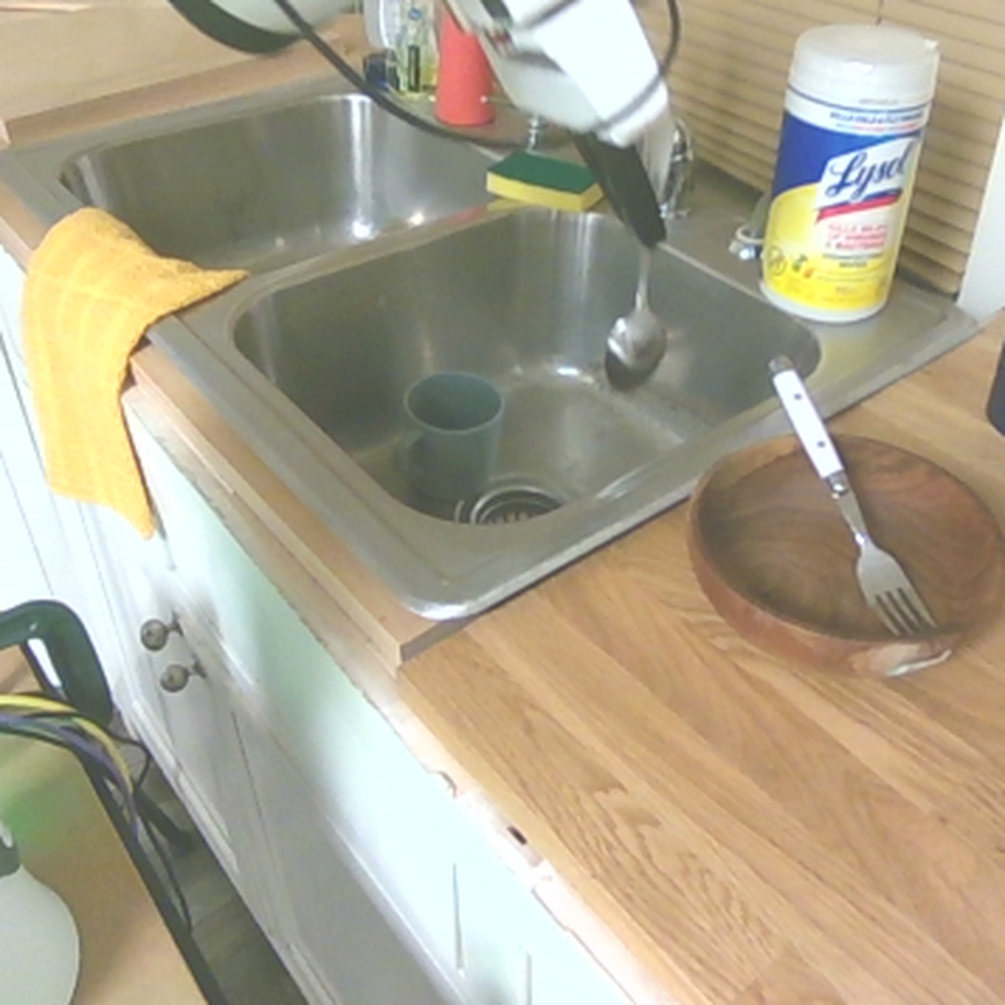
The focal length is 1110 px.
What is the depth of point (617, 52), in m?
0.572
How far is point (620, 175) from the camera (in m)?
0.684
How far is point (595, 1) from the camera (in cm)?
56.8
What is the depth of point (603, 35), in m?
0.568
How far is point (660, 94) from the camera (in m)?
0.585
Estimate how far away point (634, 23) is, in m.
0.571
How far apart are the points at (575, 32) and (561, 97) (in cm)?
7.1
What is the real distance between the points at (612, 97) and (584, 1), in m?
0.050
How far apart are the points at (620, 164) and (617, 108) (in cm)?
10.0
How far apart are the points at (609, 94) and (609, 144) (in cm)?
9.3
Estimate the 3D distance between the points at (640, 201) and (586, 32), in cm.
15.1
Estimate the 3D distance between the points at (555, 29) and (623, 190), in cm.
14.3
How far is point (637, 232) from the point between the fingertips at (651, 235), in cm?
1.8
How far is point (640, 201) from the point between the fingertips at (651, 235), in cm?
3.2
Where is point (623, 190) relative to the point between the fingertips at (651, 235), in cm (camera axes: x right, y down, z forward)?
-2.1, -2.3, -3.3
